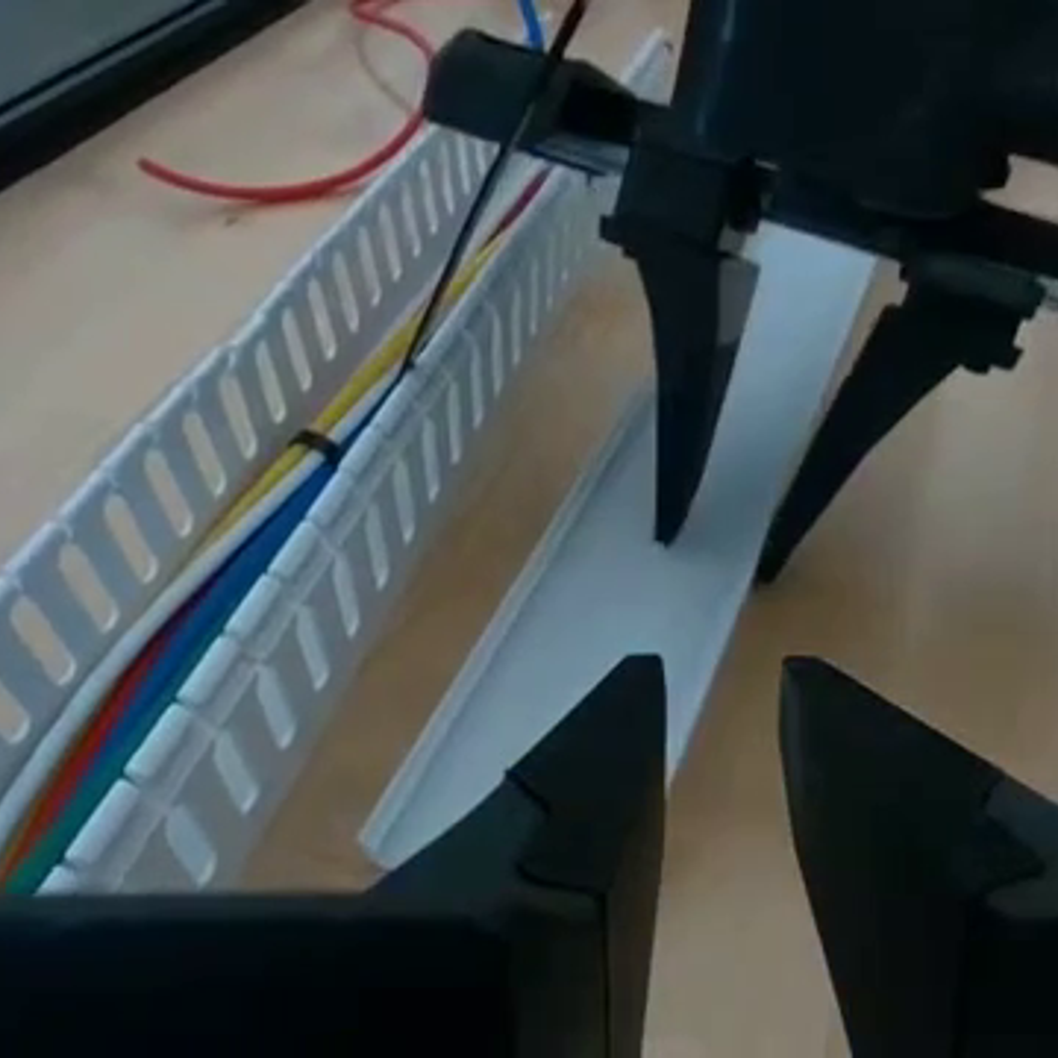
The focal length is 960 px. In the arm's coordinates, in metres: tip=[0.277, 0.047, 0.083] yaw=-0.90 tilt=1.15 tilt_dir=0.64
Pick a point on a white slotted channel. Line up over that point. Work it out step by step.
White slotted channel: at (54, 648)
Spot straight below the gripper: (673, 997)
Error right in the picture ≈ -0.123 m
Error up in the picture ≈ 0.052 m
Picture right, in the arm's axes = (cos(yaw), sin(yaw)) = (cos(-0.90), sin(-0.90)) = (0.622, -0.783)
Picture up, in the arm's axes = (-sin(yaw), cos(yaw)) = (0.783, 0.622)
Move = error right × picture right + error up × picture up = -0.123 × (0.622, -0.783) + 0.052 × (0.783, 0.622) = (-0.036, 0.129) m
New position = tip + move = (0.277, 0.047) + (-0.036, 0.129) = (0.241, 0.176) m
Length of the move = √((-0.036)² + 0.129²) = 0.134 m
Lined up before moving (within 0.02 m)? 0.134 ≥ 0.02, so no
